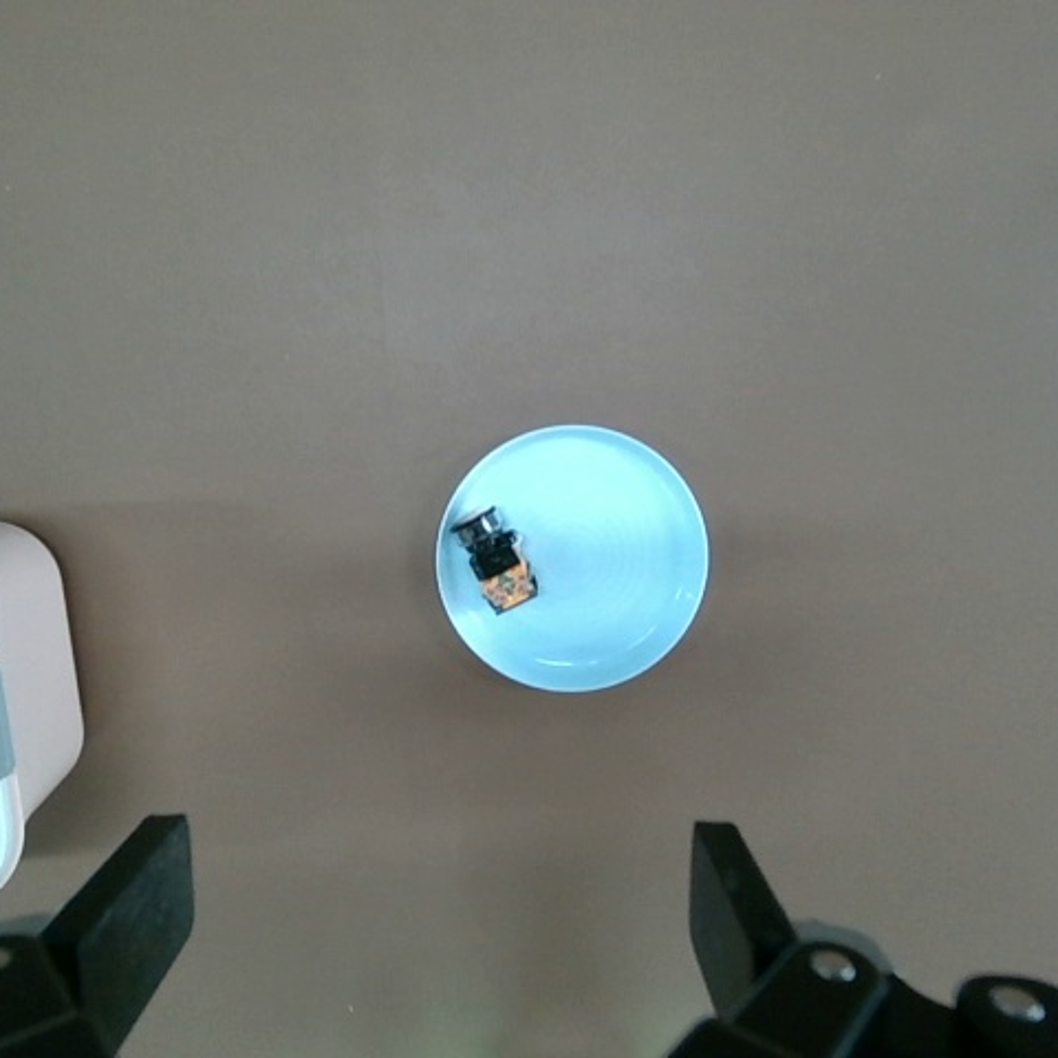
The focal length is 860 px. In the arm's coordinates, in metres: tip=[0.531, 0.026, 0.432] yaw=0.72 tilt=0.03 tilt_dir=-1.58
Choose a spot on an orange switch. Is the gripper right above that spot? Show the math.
Orange switch: pixel (497, 565)
Going straight down, the gripper lands at: (494, 539)
Offset right in the picture ≈ 0.002 m
Offset up in the picture ≈ -0.016 m
Picture right, in the arm's axes = (cos(yaw), sin(yaw)) = (cos(0.72), sin(0.72)) = (0.752, 0.659)
Picture up, in the arm's axes = (-sin(yaw), cos(yaw)) = (-0.659, 0.752)
Move = offset right × picture right + offset up × picture up = 0.002 × (0.752, 0.659) + (-0.016) × (-0.659, 0.752) = (0.012, -0.011) m
New position = tip + move = (0.531, 0.026) + (0.012, -0.011) = (0.543, 0.015) m
Distance to move = √(0.012² + (-0.011)²) = 0.016 m
Lined up (within 0.02 m)? 0.016 < 0.02, so yes
